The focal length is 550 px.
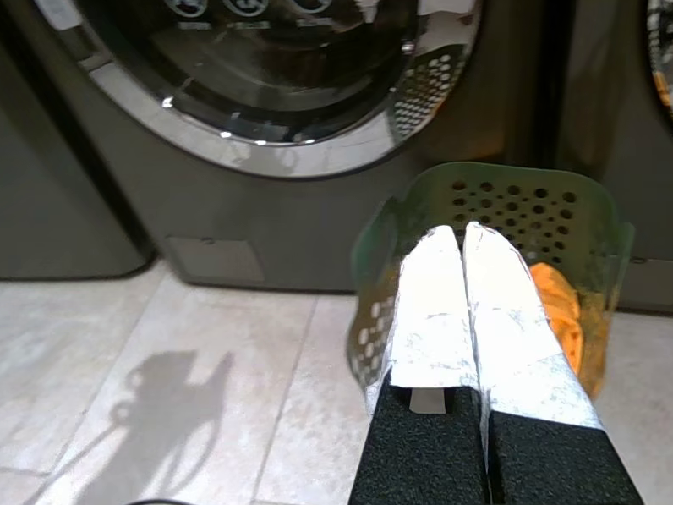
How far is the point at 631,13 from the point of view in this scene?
0.538 m

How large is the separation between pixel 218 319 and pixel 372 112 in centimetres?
52.0

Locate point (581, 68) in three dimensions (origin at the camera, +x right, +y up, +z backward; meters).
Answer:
(0.286, 0.216, -0.611)

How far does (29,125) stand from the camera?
901mm

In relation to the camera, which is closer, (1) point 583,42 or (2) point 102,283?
(1) point 583,42

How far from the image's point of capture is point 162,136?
0.820m

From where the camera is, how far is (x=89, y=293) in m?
1.154

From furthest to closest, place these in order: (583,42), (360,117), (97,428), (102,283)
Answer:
(102,283) > (97,428) > (360,117) > (583,42)

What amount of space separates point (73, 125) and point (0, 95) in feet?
0.343

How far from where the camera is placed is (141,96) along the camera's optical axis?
0.777m

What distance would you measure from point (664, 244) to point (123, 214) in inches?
36.73

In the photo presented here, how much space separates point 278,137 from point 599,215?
0.450 metres

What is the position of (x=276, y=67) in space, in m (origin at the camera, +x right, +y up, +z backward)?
(-0.073, 0.234, -0.711)

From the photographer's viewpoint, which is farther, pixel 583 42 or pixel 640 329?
pixel 640 329

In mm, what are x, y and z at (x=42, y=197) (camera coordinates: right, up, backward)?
(-496, 93, -1008)

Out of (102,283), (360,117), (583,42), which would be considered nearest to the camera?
(583,42)

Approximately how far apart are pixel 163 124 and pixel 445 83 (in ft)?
1.303

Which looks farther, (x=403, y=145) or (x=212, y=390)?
(x=212, y=390)

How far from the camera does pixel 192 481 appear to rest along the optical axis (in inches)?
33.21

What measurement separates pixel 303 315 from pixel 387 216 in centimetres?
39.5

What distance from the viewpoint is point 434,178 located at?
76.7 centimetres

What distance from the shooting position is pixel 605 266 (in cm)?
64.1

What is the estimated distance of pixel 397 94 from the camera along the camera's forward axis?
69.6 cm
